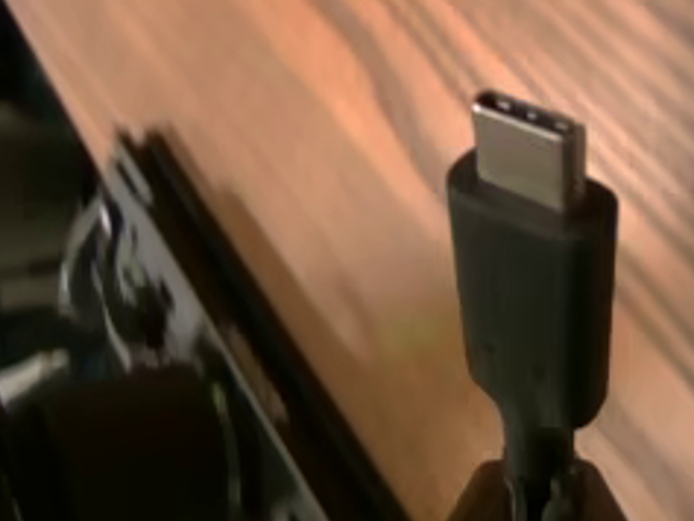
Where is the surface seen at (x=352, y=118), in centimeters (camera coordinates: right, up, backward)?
(0.3, 4.6, -30.7)

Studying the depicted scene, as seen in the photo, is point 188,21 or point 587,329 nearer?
point 587,329

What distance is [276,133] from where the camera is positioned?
0.348 m

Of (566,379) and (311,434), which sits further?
(311,434)

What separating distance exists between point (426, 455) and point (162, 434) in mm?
83

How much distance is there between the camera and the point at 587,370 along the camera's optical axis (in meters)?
0.086

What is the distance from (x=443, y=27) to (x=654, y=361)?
11.1 centimetres

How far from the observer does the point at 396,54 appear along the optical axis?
283 millimetres

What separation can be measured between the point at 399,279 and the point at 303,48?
9.0cm

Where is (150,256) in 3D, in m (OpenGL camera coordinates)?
(-0.071, 0.003, -0.382)

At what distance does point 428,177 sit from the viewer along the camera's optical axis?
10.89 inches

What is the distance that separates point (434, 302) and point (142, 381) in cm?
10.6

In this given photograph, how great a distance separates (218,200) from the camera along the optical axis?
15.51 inches

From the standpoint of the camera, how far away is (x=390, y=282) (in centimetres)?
30.0

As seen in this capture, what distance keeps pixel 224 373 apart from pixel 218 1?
0.143 meters

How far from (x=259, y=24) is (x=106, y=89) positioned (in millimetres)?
153

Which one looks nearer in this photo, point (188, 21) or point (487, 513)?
point (487, 513)

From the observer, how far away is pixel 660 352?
0.213m

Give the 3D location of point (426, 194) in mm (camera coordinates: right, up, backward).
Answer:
(24, 19, -279)

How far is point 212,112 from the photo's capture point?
1.274 ft

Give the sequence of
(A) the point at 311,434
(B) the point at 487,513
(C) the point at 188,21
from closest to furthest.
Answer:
(B) the point at 487,513 < (A) the point at 311,434 < (C) the point at 188,21

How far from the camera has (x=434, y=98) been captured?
0.270 m

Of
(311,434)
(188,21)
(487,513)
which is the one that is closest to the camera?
(487,513)
